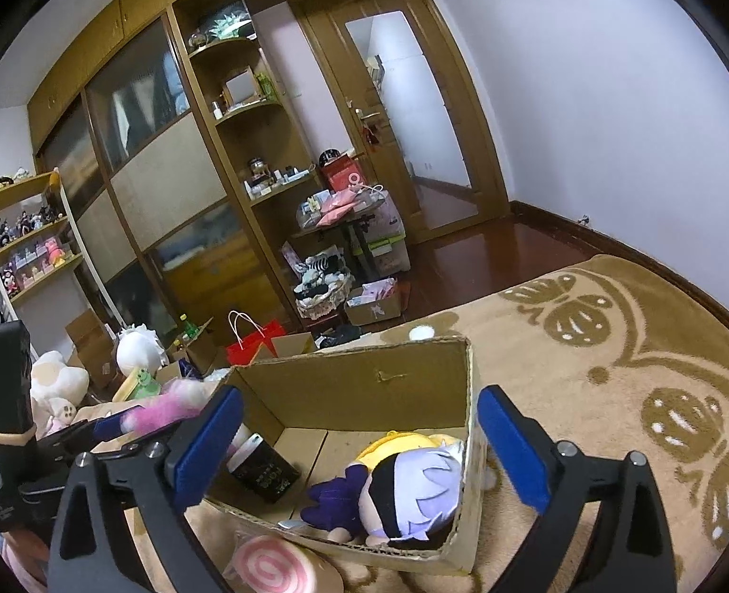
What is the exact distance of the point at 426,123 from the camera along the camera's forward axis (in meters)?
1.665

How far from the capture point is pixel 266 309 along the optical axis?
1508mm

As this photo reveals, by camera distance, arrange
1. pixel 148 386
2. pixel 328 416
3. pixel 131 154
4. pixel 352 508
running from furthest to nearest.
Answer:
pixel 131 154, pixel 148 386, pixel 328 416, pixel 352 508

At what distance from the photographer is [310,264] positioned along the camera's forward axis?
4.714 feet

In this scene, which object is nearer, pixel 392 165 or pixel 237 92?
pixel 237 92

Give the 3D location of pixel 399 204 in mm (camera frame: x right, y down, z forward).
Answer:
(228, -608, 1853)

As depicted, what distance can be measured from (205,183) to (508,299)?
4.363 ft

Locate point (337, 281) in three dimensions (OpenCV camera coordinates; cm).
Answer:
(-12.7, -7.1, 135.5)

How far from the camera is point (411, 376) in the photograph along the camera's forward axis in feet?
0.732

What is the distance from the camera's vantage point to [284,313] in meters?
1.509

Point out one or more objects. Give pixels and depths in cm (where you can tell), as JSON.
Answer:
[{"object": "yellow plush", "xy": [400, 444]}, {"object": "pink-swirl round cushion", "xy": [282, 572]}, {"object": "white-haired blindfolded doll", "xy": [400, 497], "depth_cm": 12.5}, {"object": "cardboard box", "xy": [353, 383], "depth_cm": 24.7}, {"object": "black box", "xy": [262, 469], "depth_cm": 22.5}]

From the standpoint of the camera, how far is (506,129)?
1508 mm

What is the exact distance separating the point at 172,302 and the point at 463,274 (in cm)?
162.2

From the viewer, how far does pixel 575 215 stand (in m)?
1.220

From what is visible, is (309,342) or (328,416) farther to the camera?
(309,342)

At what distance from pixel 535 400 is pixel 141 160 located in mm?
1732

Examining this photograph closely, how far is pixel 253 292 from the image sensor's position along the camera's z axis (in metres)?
1.468

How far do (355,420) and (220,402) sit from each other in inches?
8.41
